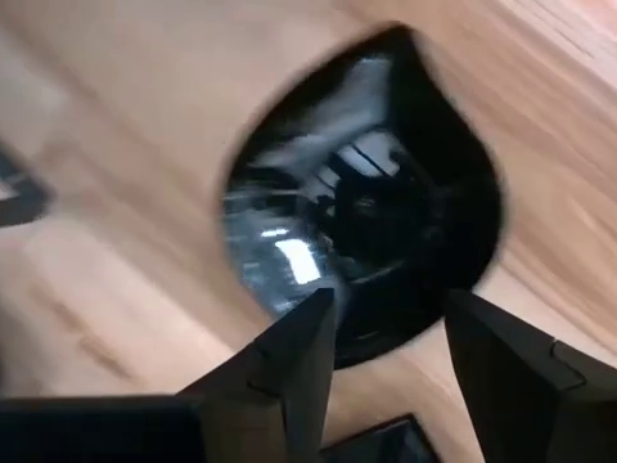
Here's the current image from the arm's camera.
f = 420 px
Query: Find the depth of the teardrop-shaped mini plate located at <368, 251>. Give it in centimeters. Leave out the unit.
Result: 13.5
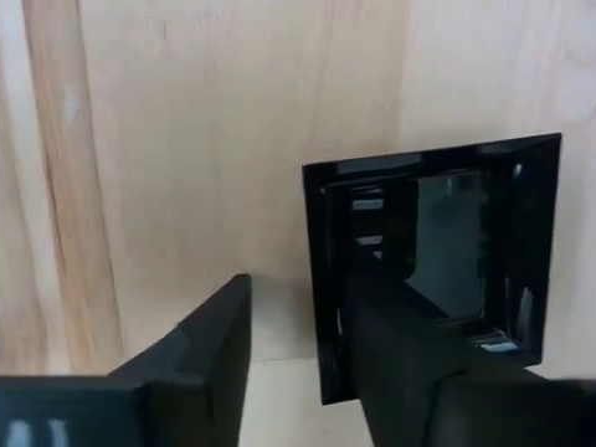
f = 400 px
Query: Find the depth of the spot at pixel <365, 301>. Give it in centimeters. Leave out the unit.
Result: 8.9
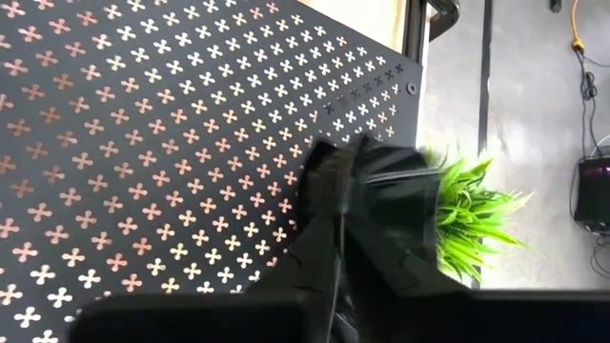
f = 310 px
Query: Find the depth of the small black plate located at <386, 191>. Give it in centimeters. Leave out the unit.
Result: 14.5
